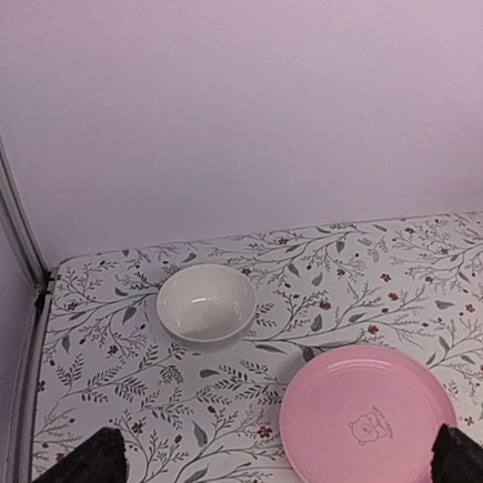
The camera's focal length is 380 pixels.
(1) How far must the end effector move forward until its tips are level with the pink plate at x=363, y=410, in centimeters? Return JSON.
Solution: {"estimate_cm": 22.2}
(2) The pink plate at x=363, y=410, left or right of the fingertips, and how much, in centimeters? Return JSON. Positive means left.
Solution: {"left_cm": -9.5}
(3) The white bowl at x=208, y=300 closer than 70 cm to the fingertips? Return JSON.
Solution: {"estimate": true}
